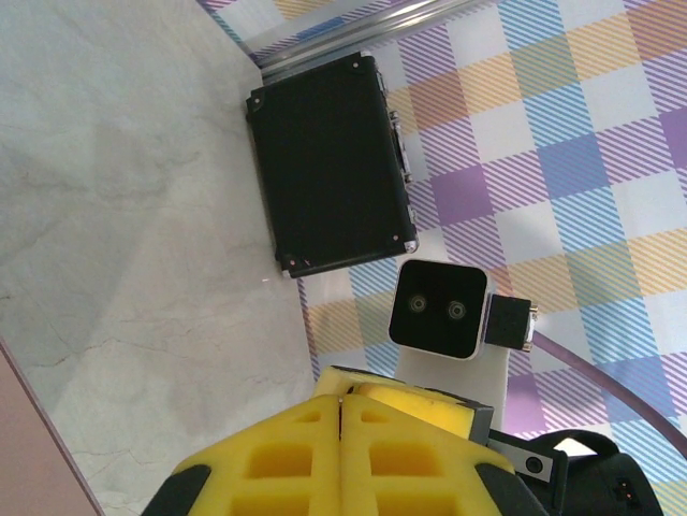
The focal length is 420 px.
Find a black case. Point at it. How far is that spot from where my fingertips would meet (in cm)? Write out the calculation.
Where the fingertips would meet: at (341, 419), depth ~ 9.3 cm
Black case: at (333, 167), depth ~ 61.1 cm
Forward = object depth - fingertip depth = 61.1 - 9.3 = 51.8 cm
Right of the fingertips ~ -0.7 cm
Down from the fingertips ~ -16.9 cm
Straight-line distance = sqrt(forward**2 + right**2 + down**2) = sqrt(51.8**2 + (-0.7)**2 + (-16.9)**2) = 54.5 cm
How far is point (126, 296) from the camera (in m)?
0.350
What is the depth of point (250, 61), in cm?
73.9
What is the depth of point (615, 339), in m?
0.637
